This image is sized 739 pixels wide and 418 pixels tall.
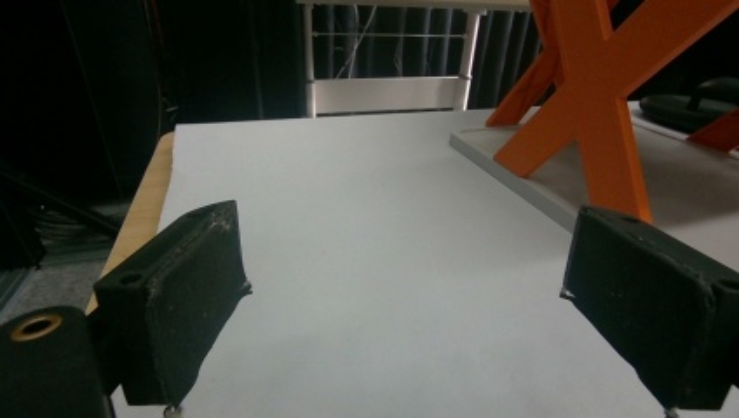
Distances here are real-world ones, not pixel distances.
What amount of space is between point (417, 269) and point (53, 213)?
148.4cm

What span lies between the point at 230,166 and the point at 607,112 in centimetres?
27.0

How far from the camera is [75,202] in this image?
1122 millimetres

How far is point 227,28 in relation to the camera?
1411 mm

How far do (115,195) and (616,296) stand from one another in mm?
1782

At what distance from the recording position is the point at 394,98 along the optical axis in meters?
1.685

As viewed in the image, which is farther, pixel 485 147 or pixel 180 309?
pixel 485 147

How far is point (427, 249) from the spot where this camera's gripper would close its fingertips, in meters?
0.115

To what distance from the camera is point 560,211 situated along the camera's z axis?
250 mm

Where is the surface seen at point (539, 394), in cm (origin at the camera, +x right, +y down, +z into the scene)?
(6.6, 7.1, 14.4)

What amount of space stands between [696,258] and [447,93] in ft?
5.891

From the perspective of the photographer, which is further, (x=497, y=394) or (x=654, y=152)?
(x=654, y=152)

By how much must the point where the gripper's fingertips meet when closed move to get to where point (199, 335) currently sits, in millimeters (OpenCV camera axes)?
(-46, 20, -35)

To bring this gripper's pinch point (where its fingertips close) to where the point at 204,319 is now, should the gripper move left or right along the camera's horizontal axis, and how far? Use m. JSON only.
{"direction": "left", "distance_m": 0.045}

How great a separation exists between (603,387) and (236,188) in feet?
0.814

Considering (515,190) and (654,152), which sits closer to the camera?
(515,190)

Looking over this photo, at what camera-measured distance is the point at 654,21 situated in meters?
0.181

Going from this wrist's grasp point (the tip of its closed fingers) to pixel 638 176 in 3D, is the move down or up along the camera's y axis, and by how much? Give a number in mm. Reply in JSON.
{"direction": "up", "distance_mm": 24}

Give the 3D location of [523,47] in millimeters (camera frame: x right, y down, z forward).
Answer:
(793, -817, 1907)

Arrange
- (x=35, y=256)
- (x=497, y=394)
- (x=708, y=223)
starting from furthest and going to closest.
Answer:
(x=35, y=256) > (x=708, y=223) > (x=497, y=394)

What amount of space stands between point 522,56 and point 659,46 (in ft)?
6.548

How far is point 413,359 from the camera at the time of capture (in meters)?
0.156

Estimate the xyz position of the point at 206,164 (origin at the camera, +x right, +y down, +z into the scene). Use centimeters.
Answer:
(-13.6, -3.7, 31.7)

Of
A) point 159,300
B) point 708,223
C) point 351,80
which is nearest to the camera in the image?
point 159,300

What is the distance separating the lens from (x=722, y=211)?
0.842 feet

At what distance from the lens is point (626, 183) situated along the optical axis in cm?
20.5

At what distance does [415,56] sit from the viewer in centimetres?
177.3
